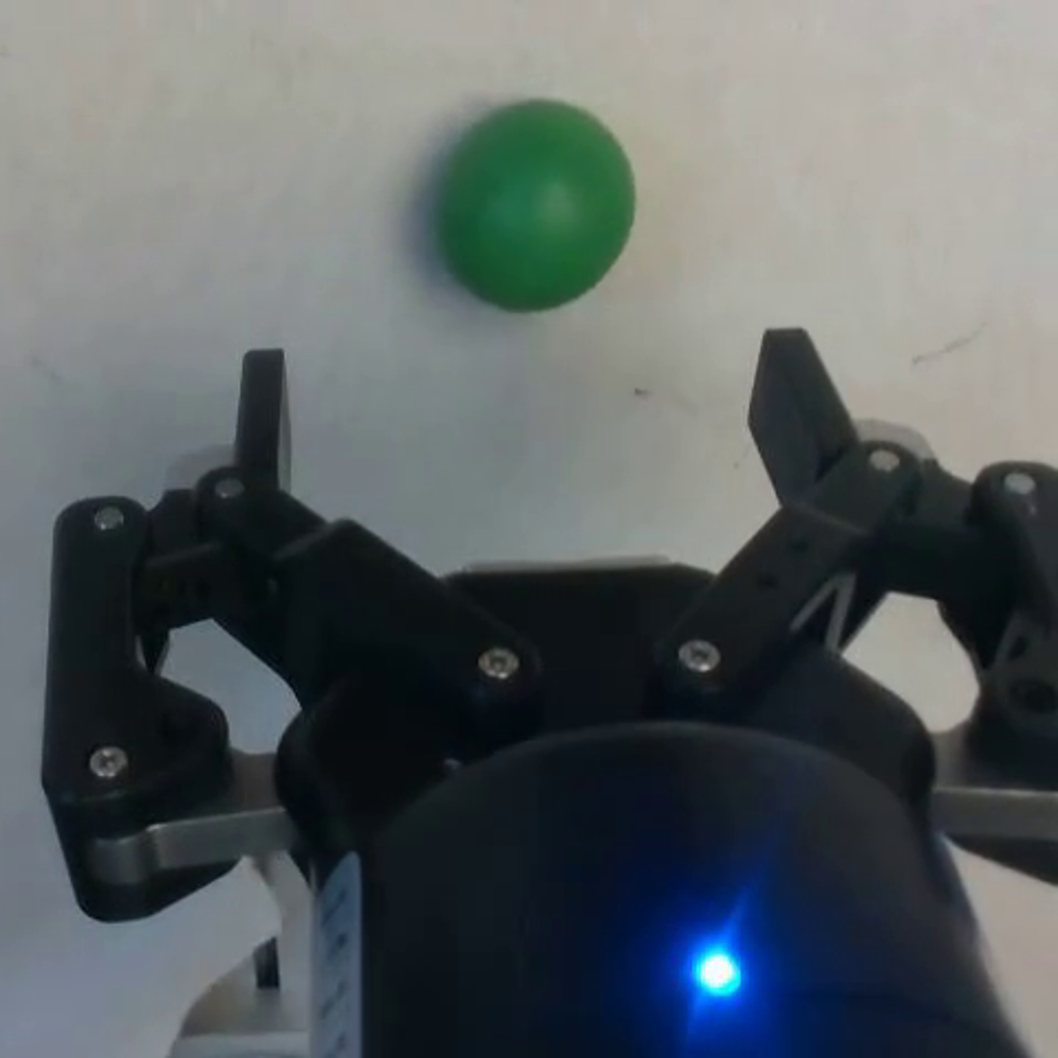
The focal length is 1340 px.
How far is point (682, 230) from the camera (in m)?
0.314
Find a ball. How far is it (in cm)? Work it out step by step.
Location: (536, 203)
Endpoints: (535, 100), (535, 309)
Size in the image = 309 - 100 = 209 px
Real size ≈ 4.2 cm
Distance = focal length × real size / size in the image = 1340 × 4.2 / 209 = 26.9 cm
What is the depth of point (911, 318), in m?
0.326
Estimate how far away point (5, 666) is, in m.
0.394
